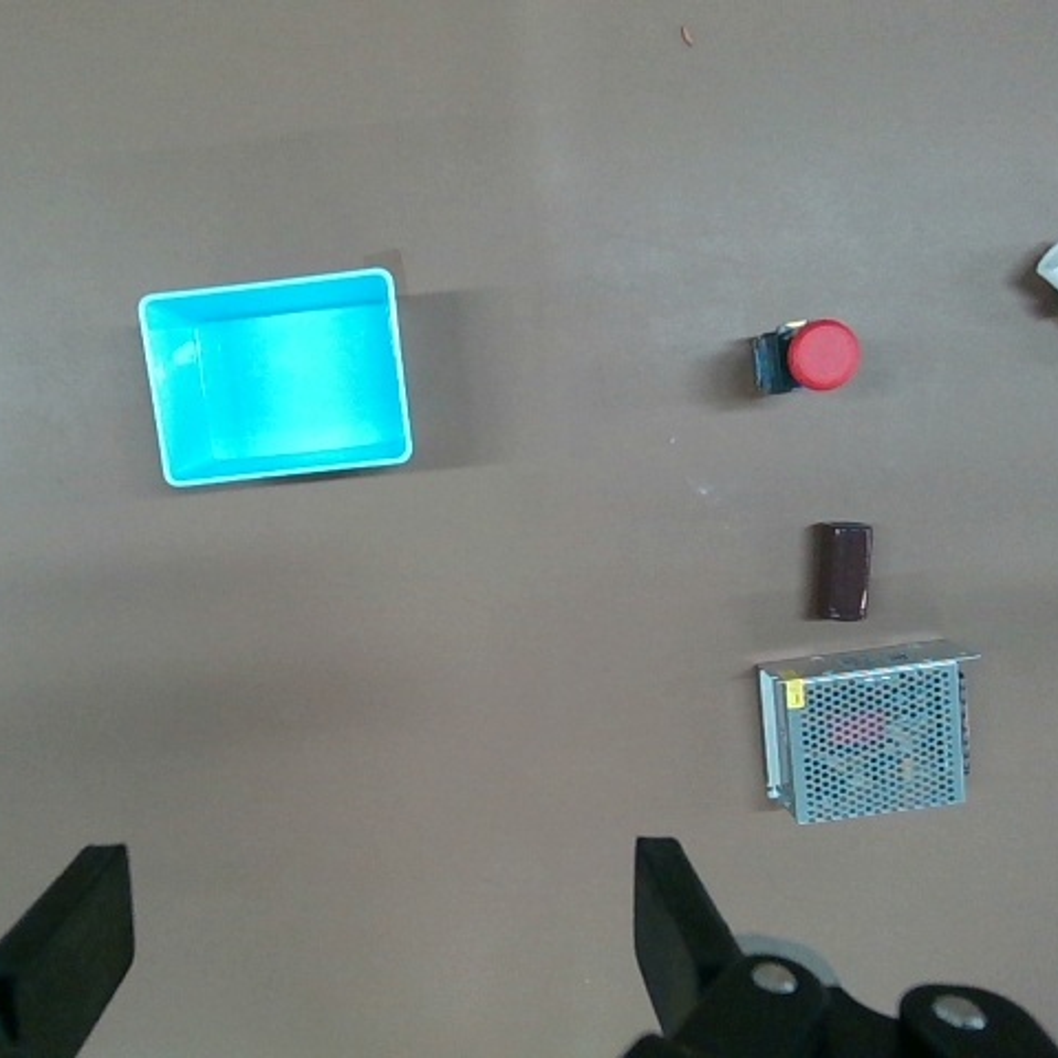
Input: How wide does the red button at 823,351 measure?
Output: 3.8 cm
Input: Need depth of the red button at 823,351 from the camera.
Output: 46.8 cm
